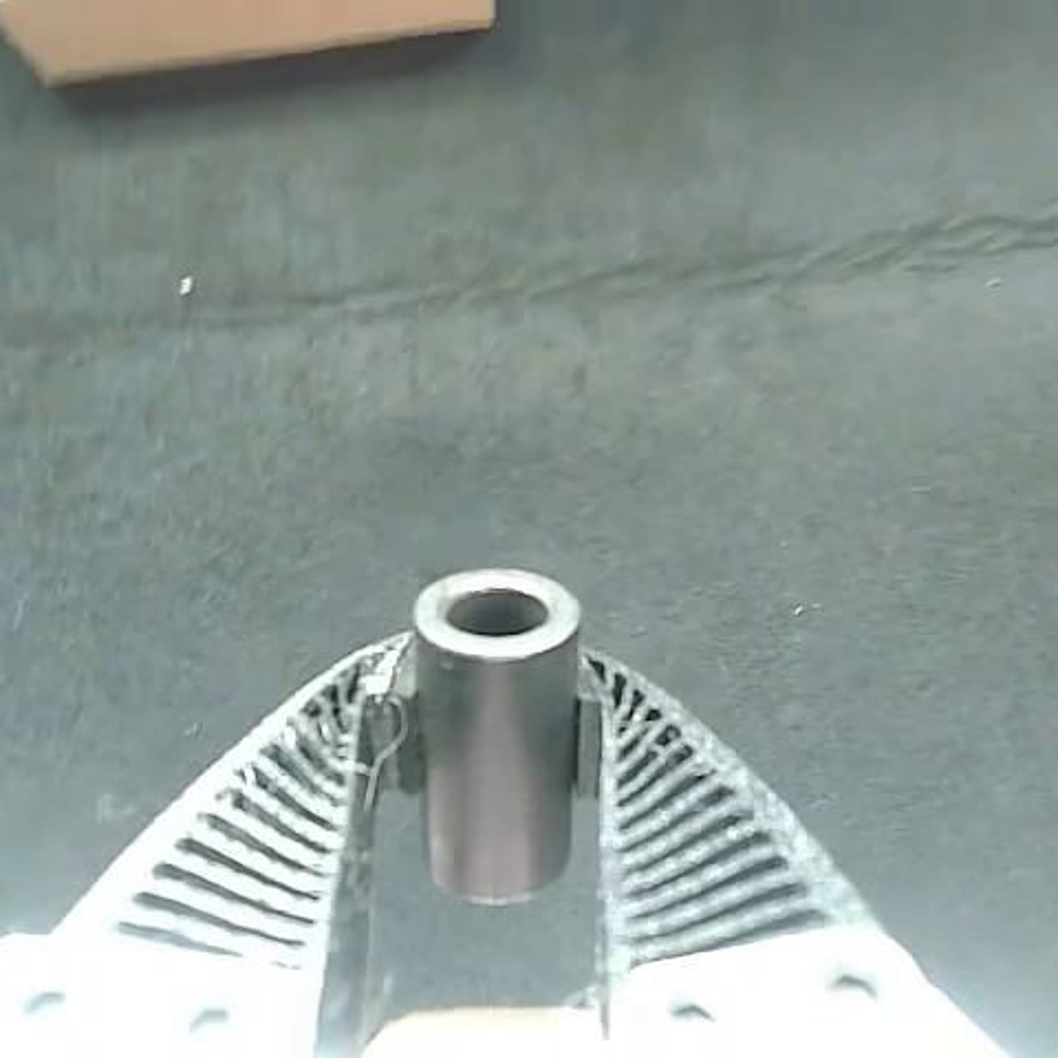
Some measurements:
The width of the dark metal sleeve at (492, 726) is 0.8 inches.
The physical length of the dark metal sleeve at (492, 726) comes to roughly 1.7 inches.
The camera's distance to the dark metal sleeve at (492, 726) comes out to 4.7 inches.
